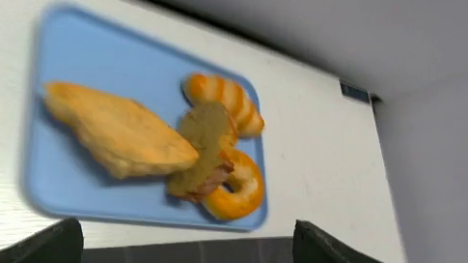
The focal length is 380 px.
[request] Looking at the gripper, is the bread slice seen at column 123, row 135 off to its left or its right?
[reply] Left.
[request] Distance from the end of the fingers to the blue tray seen at column 87, row 50, please.
[reply] 10.7 in.
[request] The bread slice seen at column 123, row 135 — how far ahead of the fingertips along the approach axis?
[reply] 5.9 in.
